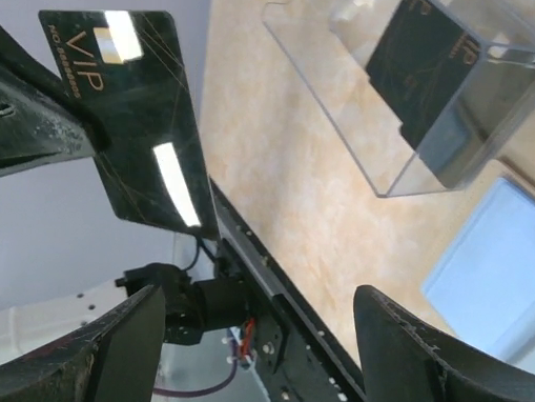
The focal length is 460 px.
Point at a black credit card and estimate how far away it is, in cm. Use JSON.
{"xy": [115, 46], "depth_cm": 14.3}
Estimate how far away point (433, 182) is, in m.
0.282
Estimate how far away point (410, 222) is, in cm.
31.8
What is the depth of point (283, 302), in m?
0.492
